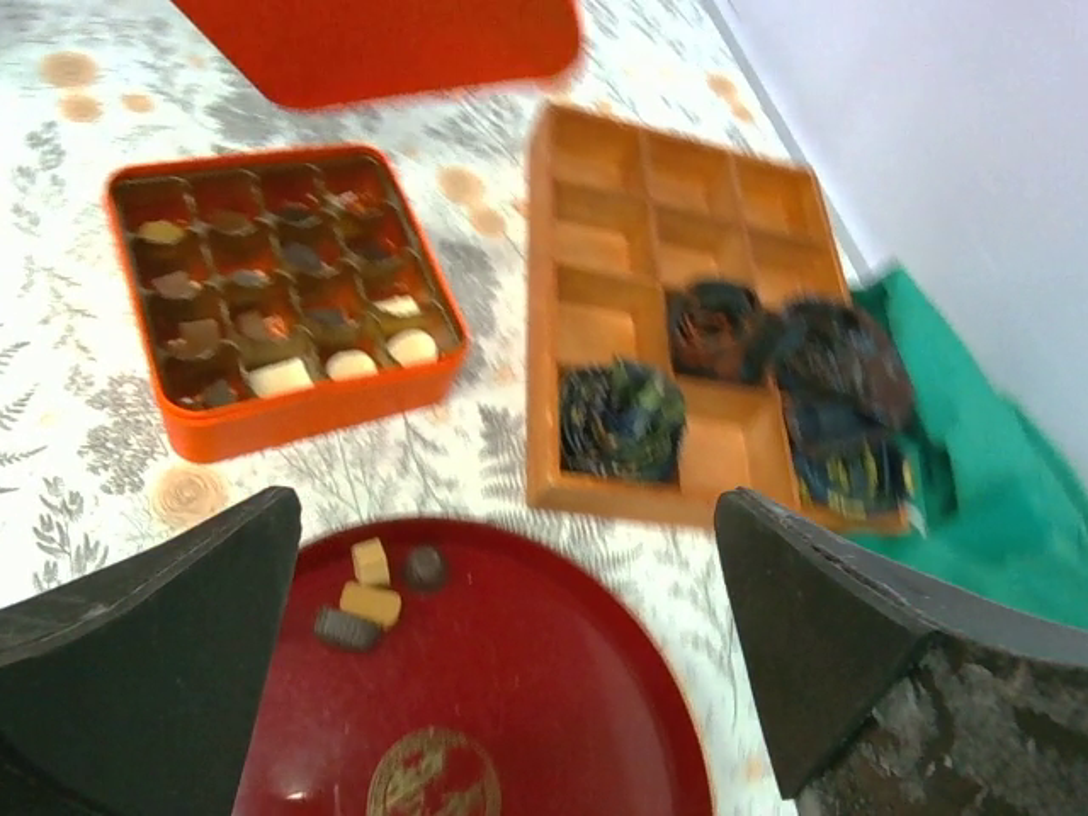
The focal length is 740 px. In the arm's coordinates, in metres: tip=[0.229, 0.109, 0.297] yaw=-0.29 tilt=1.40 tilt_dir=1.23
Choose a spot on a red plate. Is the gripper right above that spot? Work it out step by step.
Red plate: pixel (510, 713)
Going straight down, the gripper lands at: (364, 712)
Gap right in the picture ≈ 0.081 m
Gap up in the picture ≈ 0.003 m
Picture right, in the arm's axes = (cos(yaw), sin(yaw)) = (cos(-0.29), sin(-0.29)) = (0.958, -0.286)
Picture up, in the arm's axes = (-sin(yaw), cos(yaw)) = (0.286, 0.958)
Move = gap right * picture right + gap up * picture up = 0.081 * (0.958, -0.286) + 0.003 * (0.286, 0.958) = (0.078, -0.020) m
Target = tip + move = (0.229, 0.109) + (0.078, -0.020) = (0.307, 0.089) m
Distance to move = sqrt(0.078^2 + (-0.020)^2) = 0.081 m
Lined up (within 0.02 m)? 0.081 >= 0.02, so no
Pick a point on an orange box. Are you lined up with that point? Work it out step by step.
Orange box: pixel (276, 254)
Going straight down, the gripper lands at: (364, 712)
Gap right in the picture ≈ -0.086 m
Gap up in the picture ≈ 0.268 m
Picture right, in the arm's axes = (cos(yaw), sin(yaw)) = (cos(-0.29), sin(-0.29)) = (0.958, -0.286)
Picture up, in the arm's axes = (-sin(yaw), cos(yaw)) = (0.286, 0.958)
Move = gap right * picture right + gap up * picture up = -0.086 * (0.958, -0.286) + 0.268 * (0.286, 0.958) = (-0.006, 0.281) m
Target = tip + move = (0.229, 0.109) + (-0.006, 0.281) = (0.223, 0.390) m
Distance to move = sqrt((-0.006)^2 + 0.281^2) = 0.281 m
Lined up (within 0.02 m)? 0.281 >= 0.02, so no
